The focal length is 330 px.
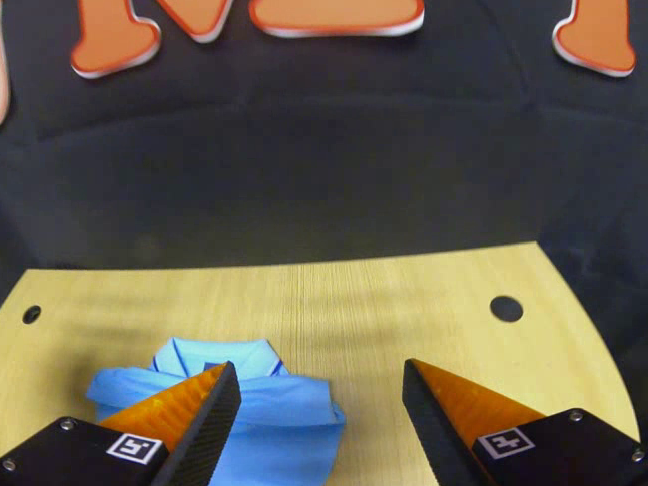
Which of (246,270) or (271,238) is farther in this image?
(246,270)

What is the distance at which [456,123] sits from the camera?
297 mm

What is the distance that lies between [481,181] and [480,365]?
25.8 cm

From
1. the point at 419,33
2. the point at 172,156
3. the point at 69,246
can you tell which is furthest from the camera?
the point at 69,246

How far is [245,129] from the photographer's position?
30.0cm

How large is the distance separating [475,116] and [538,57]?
11.3 centimetres

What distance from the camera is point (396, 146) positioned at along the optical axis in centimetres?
32.2

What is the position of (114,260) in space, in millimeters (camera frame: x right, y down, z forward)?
(-372, 38, 485)

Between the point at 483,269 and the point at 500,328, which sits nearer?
the point at 500,328

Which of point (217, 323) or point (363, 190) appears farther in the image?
point (217, 323)

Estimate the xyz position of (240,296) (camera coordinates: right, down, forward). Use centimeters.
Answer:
(-12.7, 9.3, 47.5)

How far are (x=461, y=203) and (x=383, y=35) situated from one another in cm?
26.0

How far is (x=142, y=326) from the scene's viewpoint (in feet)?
1.395

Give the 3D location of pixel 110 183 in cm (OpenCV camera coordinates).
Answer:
(-27.9, -8.6, 34.7)

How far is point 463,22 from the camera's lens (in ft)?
0.674

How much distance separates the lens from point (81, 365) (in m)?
0.351

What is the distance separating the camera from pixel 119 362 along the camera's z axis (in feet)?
1.197

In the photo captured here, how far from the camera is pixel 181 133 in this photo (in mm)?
296

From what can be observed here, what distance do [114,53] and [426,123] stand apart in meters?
0.325

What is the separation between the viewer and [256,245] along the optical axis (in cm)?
46.8

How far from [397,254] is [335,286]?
11.9 centimetres

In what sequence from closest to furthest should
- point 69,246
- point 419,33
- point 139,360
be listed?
point 419,33, point 139,360, point 69,246

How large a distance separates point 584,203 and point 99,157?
702 millimetres
